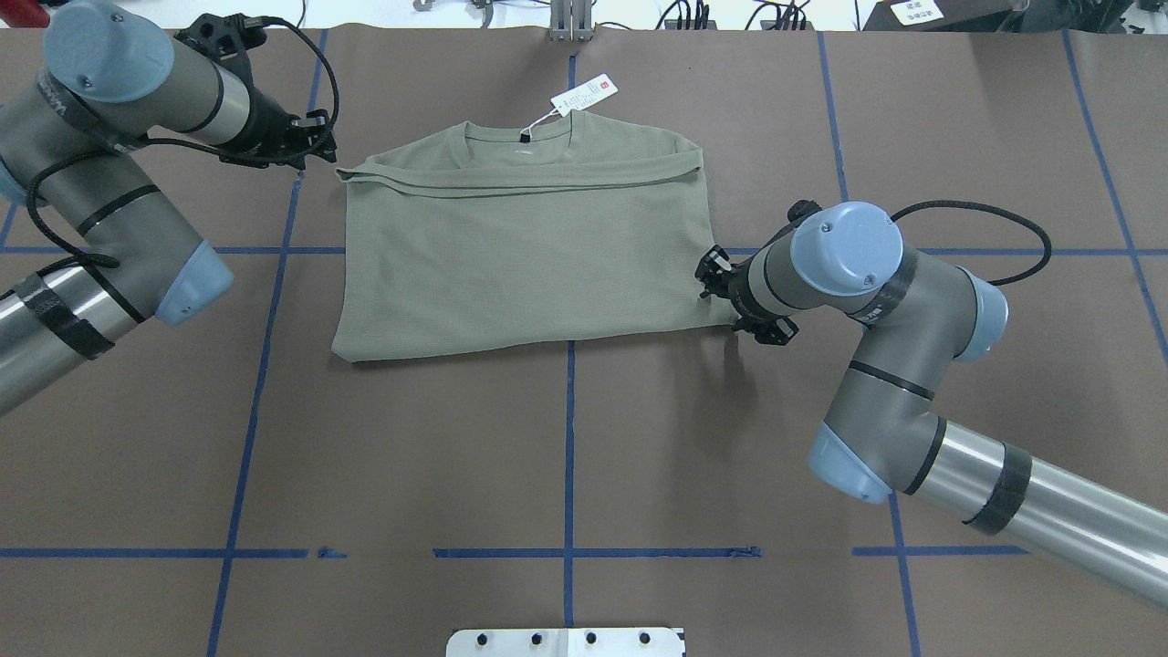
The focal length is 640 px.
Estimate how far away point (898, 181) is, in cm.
94.1
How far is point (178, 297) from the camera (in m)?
0.565
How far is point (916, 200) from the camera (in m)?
0.935
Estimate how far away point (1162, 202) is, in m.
0.934
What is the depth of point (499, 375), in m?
0.832
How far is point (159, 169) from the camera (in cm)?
93.8
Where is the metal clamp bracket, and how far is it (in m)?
(486, 6), 1.192 m
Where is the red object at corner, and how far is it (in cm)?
(17, 14), 111.9 cm
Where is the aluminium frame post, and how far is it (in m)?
(569, 20), 0.991 m
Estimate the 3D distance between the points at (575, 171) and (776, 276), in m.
0.429
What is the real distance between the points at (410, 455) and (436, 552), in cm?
12.1
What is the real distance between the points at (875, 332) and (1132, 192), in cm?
69.2
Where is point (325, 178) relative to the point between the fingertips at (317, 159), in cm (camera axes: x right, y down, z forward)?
-3.9, -0.4, 12.0
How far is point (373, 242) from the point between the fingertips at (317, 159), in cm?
12.9
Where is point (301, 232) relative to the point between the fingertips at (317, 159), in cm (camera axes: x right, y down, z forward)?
-5.8, 8.0, 8.5
